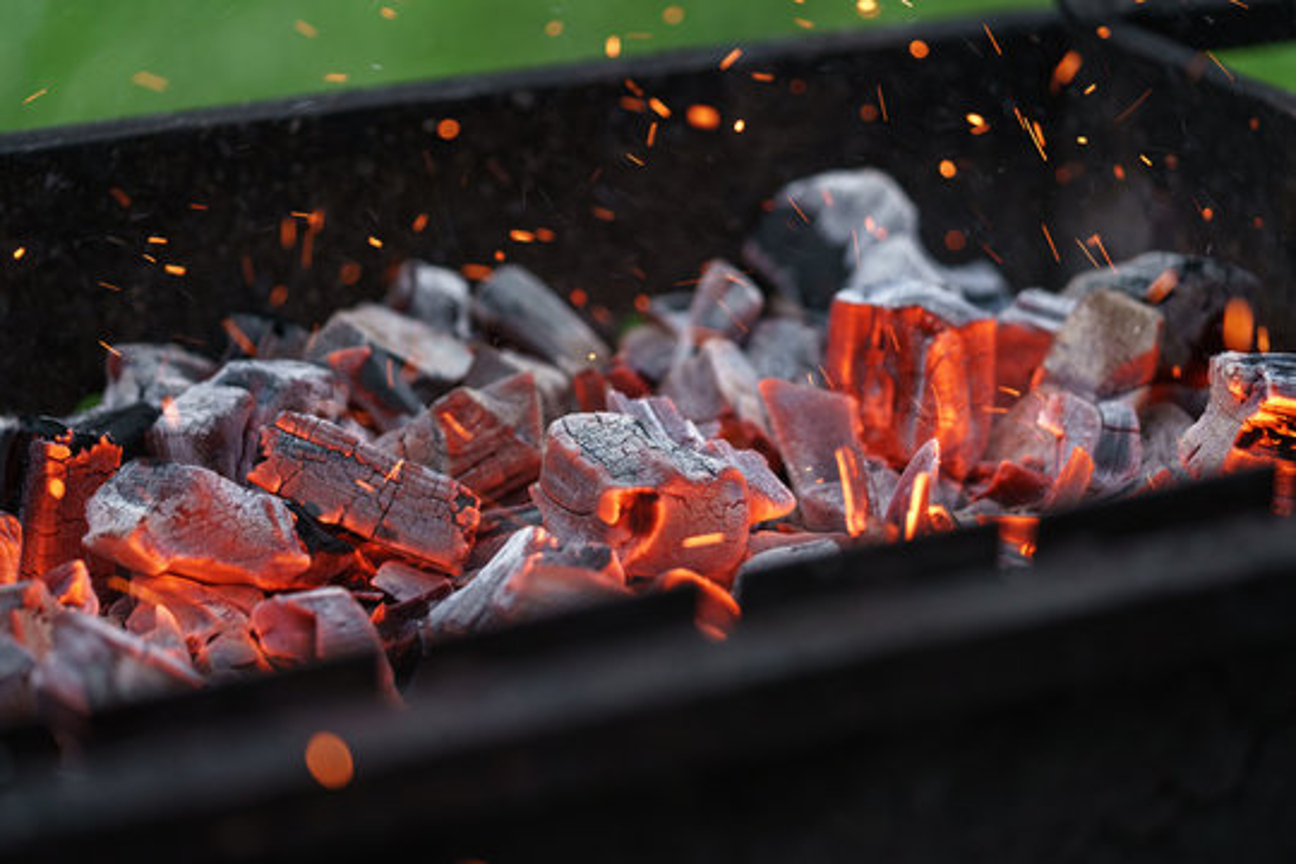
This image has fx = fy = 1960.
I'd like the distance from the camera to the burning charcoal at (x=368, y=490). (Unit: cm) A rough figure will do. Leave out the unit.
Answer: 59
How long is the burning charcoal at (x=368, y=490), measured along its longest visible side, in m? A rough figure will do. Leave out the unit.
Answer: 0.07
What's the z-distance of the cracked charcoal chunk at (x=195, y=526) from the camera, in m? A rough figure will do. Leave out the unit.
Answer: 0.57
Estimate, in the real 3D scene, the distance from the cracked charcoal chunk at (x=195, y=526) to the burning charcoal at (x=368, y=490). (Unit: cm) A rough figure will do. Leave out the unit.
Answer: 5
